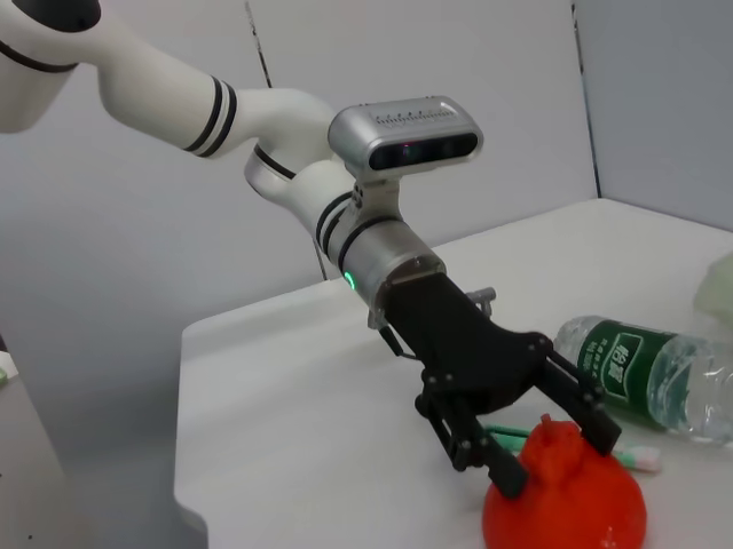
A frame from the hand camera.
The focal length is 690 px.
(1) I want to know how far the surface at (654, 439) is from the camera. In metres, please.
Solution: ~0.451 m
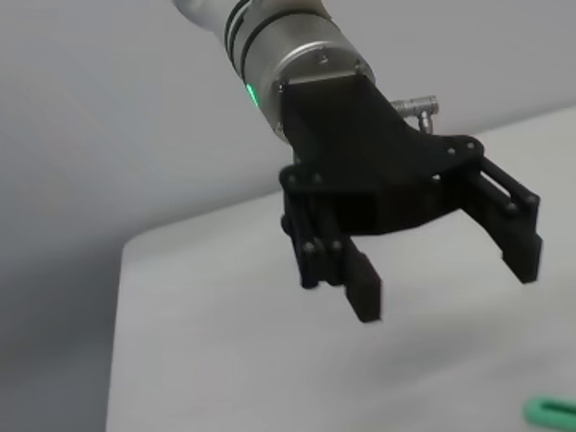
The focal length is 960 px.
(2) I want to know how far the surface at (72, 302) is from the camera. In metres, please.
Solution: ~0.941 m
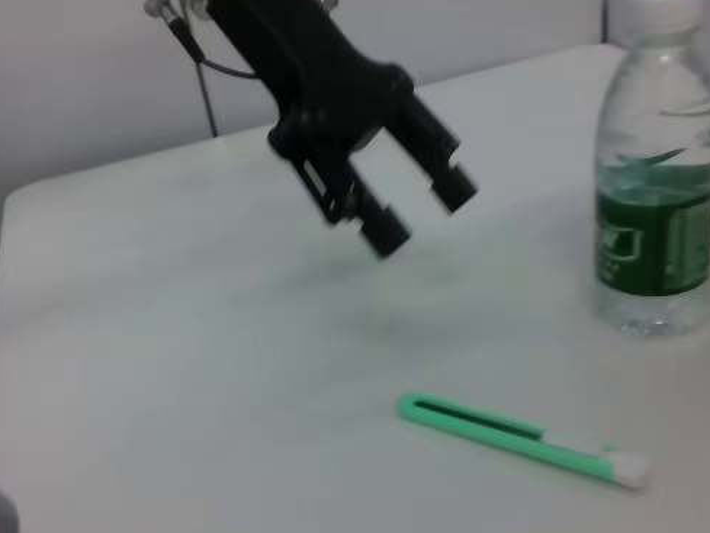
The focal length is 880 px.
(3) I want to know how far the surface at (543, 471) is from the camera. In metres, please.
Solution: ~0.404 m
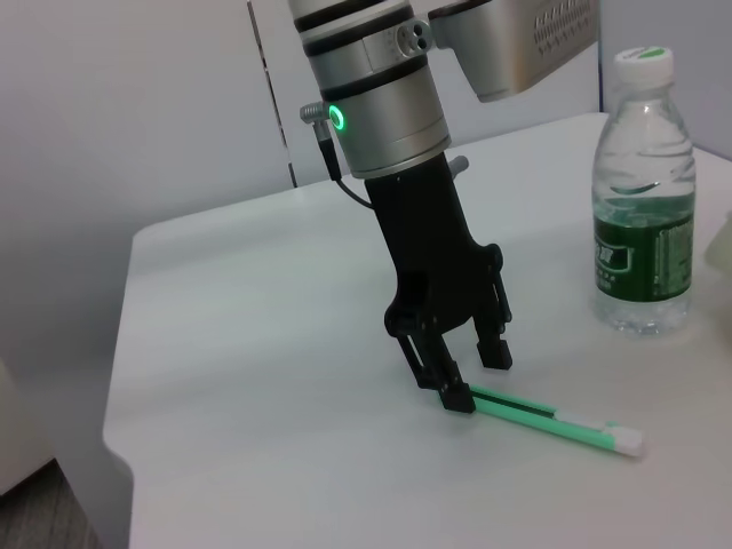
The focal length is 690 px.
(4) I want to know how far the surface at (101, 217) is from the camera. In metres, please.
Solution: ~0.818 m
